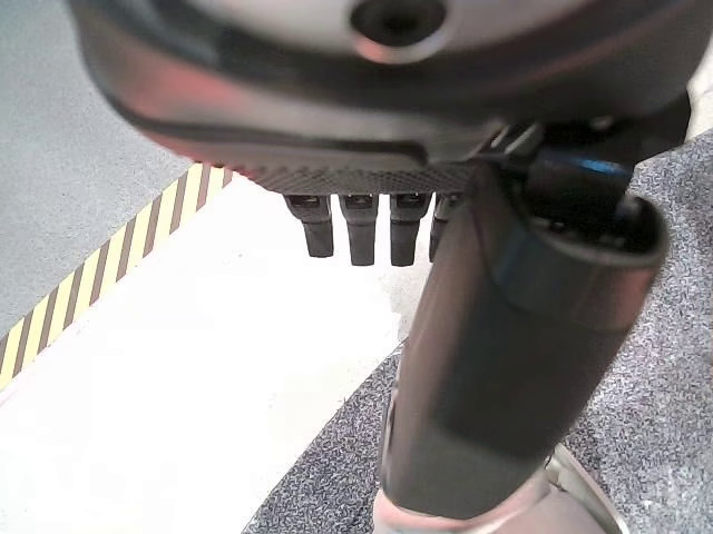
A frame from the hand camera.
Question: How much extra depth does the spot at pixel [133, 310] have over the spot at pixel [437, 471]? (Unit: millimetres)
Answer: About 517mm.

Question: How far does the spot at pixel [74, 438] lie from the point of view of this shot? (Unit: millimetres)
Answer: About 560mm.

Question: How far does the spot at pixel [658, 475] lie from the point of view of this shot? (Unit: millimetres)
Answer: About 422mm.

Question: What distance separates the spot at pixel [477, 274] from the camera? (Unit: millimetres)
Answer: About 63mm.

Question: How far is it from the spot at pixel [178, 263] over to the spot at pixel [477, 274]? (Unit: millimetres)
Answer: About 670mm.

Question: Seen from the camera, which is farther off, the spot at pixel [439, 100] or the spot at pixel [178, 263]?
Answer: The spot at pixel [178, 263].

